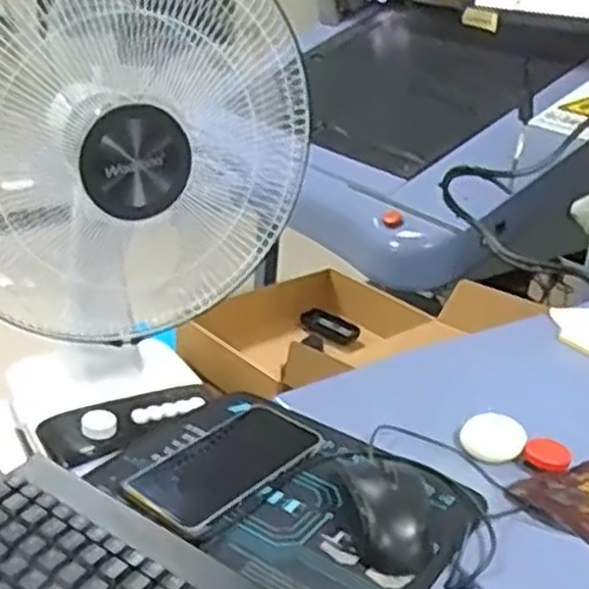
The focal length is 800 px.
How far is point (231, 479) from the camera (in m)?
0.617
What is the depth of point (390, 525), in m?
0.545
